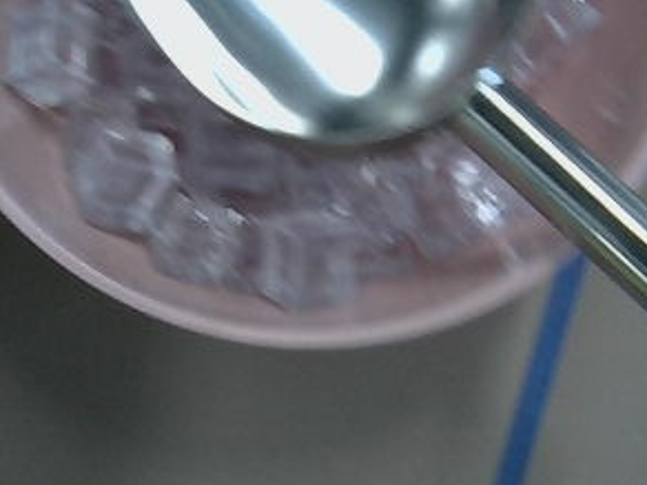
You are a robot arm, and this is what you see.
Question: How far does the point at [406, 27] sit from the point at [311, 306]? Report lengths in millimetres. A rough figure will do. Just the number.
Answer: 79

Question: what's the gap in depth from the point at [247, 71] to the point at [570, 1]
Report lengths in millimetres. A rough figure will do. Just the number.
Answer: 47

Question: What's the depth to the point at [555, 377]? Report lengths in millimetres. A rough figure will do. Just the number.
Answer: 353

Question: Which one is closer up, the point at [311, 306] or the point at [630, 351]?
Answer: point at [311, 306]

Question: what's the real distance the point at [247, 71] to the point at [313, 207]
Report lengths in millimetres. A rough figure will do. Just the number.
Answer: 50

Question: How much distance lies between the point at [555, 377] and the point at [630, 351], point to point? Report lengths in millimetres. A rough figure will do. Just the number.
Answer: 28

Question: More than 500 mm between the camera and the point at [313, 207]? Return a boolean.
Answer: false

